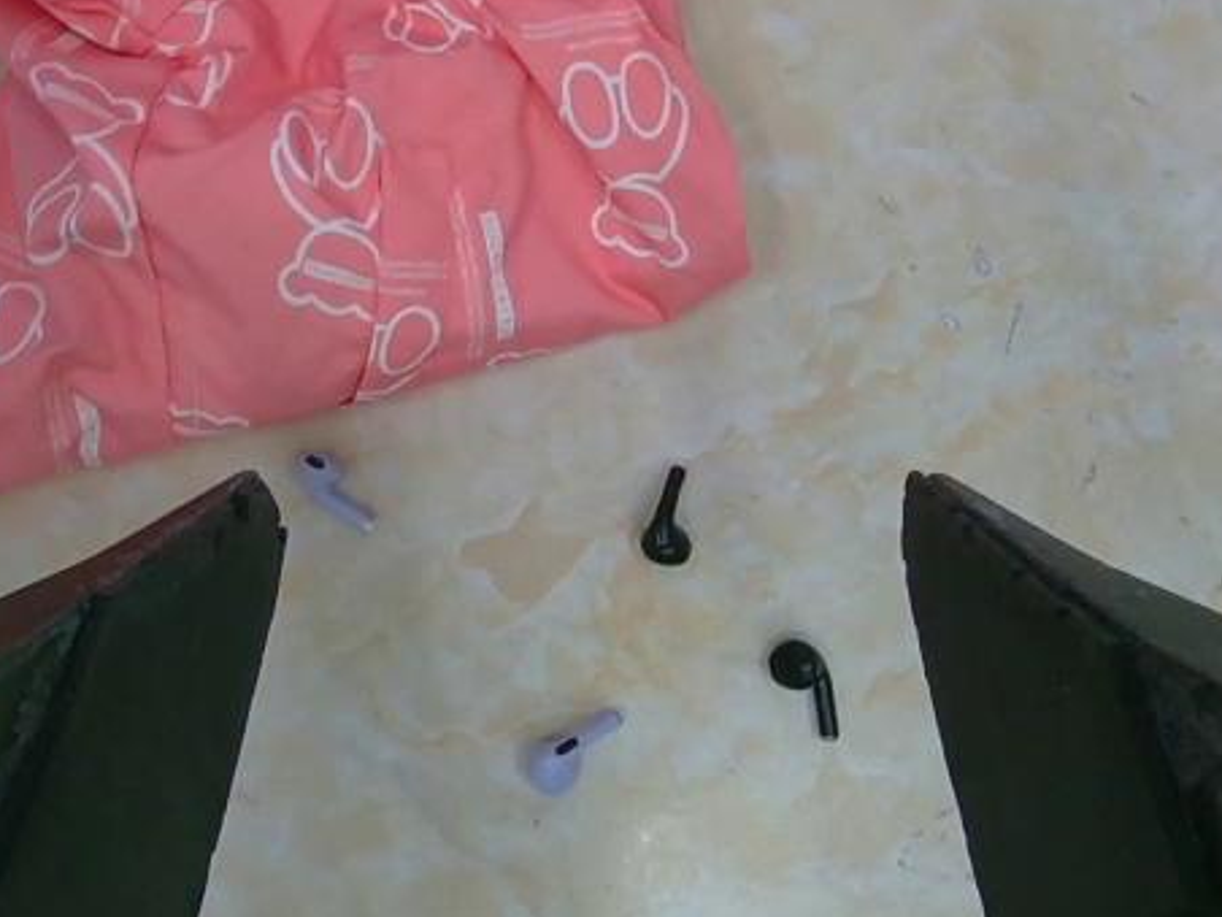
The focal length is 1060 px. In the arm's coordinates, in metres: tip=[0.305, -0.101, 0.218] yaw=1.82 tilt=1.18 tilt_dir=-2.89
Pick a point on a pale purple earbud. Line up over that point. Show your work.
Pale purple earbud: at (317, 472)
Going straight down, the gripper lands at: (601, 613)
Offset right in the image: about -0.092 m
Offset up in the image: about 0.043 m
Image right, in the arm's axes = (cos(yaw), sin(yaw)) = (cos(1.82), sin(1.82)) = (-0.247, 0.969)
Image up, in the arm's axes = (-sin(yaw), cos(yaw)) = (-0.969, -0.247)
Move = offset right * image right + offset up * image up = -0.092 * (-0.247, 0.969) + 0.043 * (-0.969, -0.247) = (-0.019, -0.100) m
Target = tip + move = (0.305, -0.101) + (-0.019, -0.100) = (0.286, -0.201) m
Length of the move = sqrt((-0.019)^2 + (-0.100)^2) = 0.102 m
Lined up to begin with (within 0.02 m)? 0.102 >= 0.02, so no
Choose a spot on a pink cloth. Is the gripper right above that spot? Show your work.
Pink cloth: at (317, 147)
Going straight down, the gripper lands at: (601, 613)
Offset right in the image: about -0.080 m
Offset up in the image: about 0.121 m
Image right, in the arm's axes = (cos(yaw), sin(yaw)) = (cos(1.82), sin(1.82)) = (-0.247, 0.969)
Image up, in the arm's axes = (-sin(yaw), cos(yaw)) = (-0.969, -0.247)
Move = offset right * image right + offset up * image up = -0.080 * (-0.247, 0.969) + 0.121 * (-0.969, -0.247) = (-0.097, -0.107) m
Target = tip + move = (0.305, -0.101) + (-0.097, -0.107) = (0.208, -0.208) m
Length of the move = sqrt((-0.097)^2 + (-0.107)^2) = 0.144 m
Lined up (within 0.02 m)? 0.144 >= 0.02, so no
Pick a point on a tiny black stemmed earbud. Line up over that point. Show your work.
Tiny black stemmed earbud: at (798, 669)
Going straight down, the gripper lands at: (601, 613)
Offset right in the image: about 0.062 m
Offset up in the image: about -0.018 m
Image right, in the arm's axes = (cos(yaw), sin(yaw)) = (cos(1.82), sin(1.82)) = (-0.247, 0.969)
Image up, in the arm's axes = (-sin(yaw), cos(yaw)) = (-0.969, -0.247)
Move = offset right * image right + offset up * image up = 0.062 * (-0.247, 0.969) + (-0.018) * (-0.969, -0.247) = (0.002, 0.065) m
Target = tip + move = (0.305, -0.101) + (0.002, 0.065) = (0.307, -0.036) m
Length of the move = sqrt(0.002^2 + 0.065^2) = 0.065 m
Lined up to begin with (within 0.02 m)? 0.065 >= 0.02, so no
